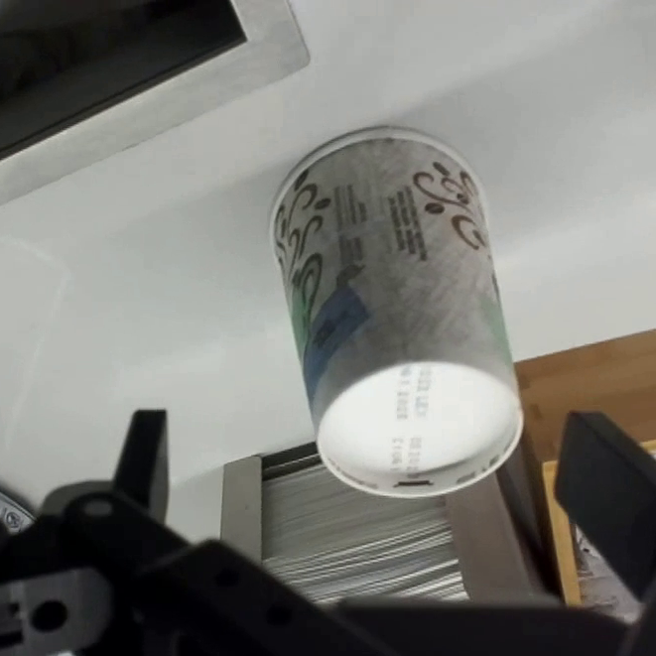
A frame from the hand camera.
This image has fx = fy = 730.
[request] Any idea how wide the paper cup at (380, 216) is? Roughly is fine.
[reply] 7 centimetres.
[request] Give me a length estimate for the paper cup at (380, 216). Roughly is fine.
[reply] 14 centimetres.
